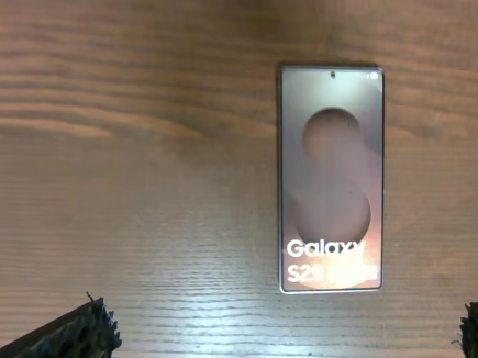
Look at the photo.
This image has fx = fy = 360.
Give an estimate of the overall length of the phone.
16.3 cm
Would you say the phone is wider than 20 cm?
no
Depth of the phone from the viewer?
25.7 cm
